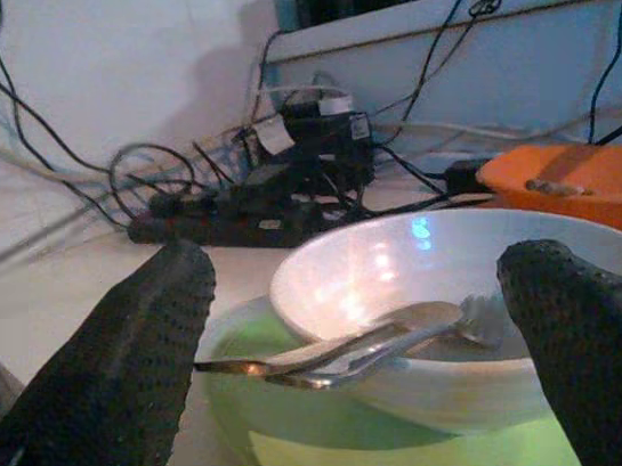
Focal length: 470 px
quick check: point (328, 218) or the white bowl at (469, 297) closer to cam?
The white bowl at (469, 297)
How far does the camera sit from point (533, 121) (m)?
0.527 m
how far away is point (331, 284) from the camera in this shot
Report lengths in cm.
25.2 cm
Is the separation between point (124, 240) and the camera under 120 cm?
Yes
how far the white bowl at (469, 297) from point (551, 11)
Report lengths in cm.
39.6 cm
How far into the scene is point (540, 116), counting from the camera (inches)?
20.5 in
